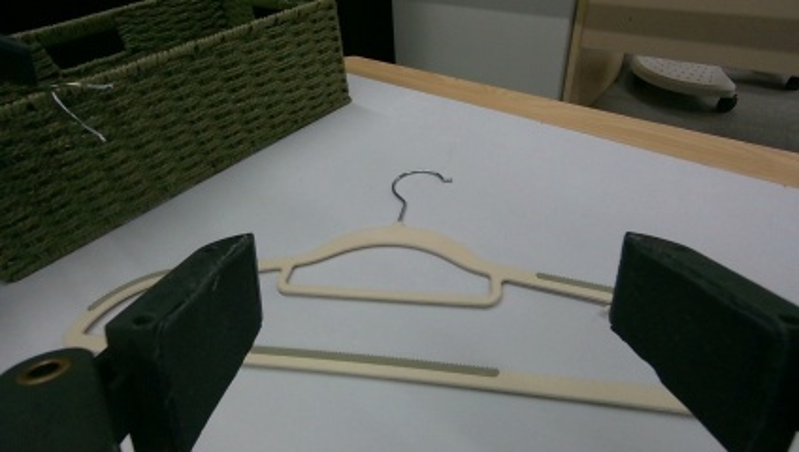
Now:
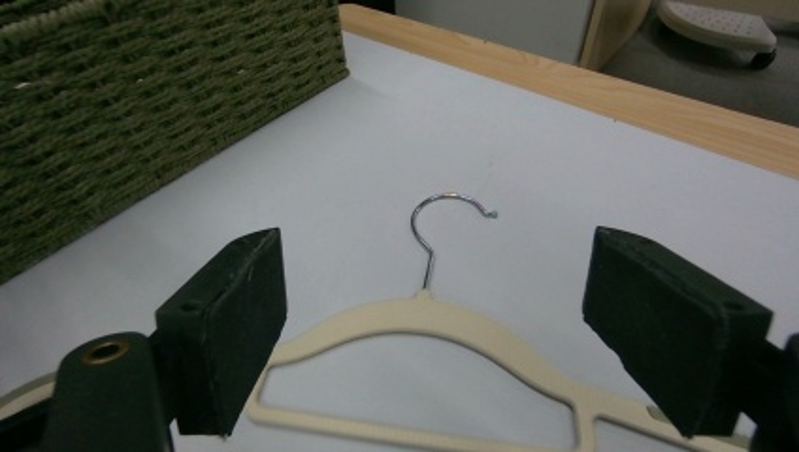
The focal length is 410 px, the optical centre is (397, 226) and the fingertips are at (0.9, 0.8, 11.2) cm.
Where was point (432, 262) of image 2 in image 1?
[405, 207]
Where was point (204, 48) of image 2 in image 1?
[251, 76]
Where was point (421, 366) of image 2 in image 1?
[394, 262]
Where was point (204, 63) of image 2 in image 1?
[250, 86]
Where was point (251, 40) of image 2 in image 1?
[282, 72]
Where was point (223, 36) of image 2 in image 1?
[263, 70]
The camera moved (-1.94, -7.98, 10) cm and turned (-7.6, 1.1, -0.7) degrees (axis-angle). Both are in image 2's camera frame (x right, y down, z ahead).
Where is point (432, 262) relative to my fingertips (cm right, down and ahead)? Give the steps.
Same point in image 1: (405, 207)
Lens distortion: small
Without the rotation = (405, 207) rotated by (7.6, -1.1, 0.7) degrees = (398, 152)
Shift in y = 152 − 262 = -110 px
Pixels from centre = 152 − 226 = -74 px
Depth = (focal length × move down − pixels from centre × move ahead) ÷ shift = (410 × (-7.98) − (-74) × 10) ÷ (-110) = (-3271.8 − (-740)) ÷ (-110) = -2531.8 ÷ (-110) = 23.0 cm
Right of the camera = (x − centre x) × depth ÷ focal length = (432 − 397) × 23.0 ÷ 410 = 2.0 cm
Down from the camera = (y − centre y) × depth ÷ focal length = (262 − 226) × 23.0 ÷ 410 = 2.0 cm
Offset = (right, down, depth) − fingertips = (2.0, 2.0, 23.0) − (0.9, 0.8, 11.2) = (1.1, 1.2, 11.8) cm
Between the fingers? no
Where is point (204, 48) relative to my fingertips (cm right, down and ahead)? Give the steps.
Same point in image 1: (251, 76)
Lens distortion: small
Without the rotation = (251, 76) rotated by (7.6, -1.1, 0.7) degrees = (235, 7)
Shift in y = 7 − 48 = -41 px
Pixels from centre = 7 − 226 = -219 px
Depth = (focal length × move down − pixels from centre × move ahead) ÷ shift = (410 × (-7.98) − (-219) × 10) ÷ (-41) = (-3271.8 − (-2190)) ÷ (-41) = -1081.8 ÷ (-41) = 26.4 cm
Right of the camera ≈ -12.5 cm
Down from the camera ≈ -11.6 cm
Offset = (right, down, depth) − fingertips = (-12.5, -11.6, 26.4) − (0.9, 0.8, 11.2) = (-13.4, -12.4, 15.2) cm
Between the fingers? no
